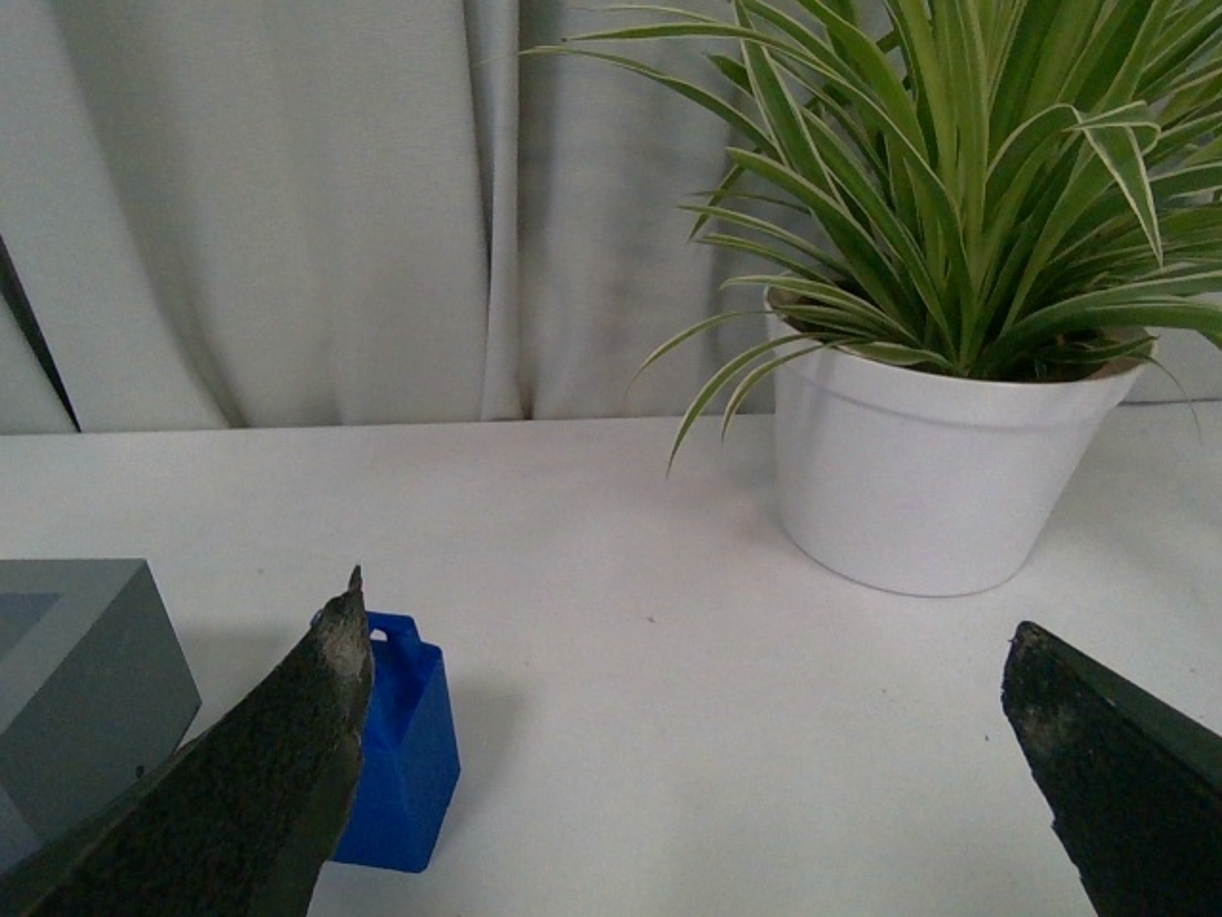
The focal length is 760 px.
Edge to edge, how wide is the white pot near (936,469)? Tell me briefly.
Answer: It's about 14.1 centimeters across.
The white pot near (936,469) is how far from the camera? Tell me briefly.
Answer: The white pot near (936,469) sits about 34.5 centimeters away.
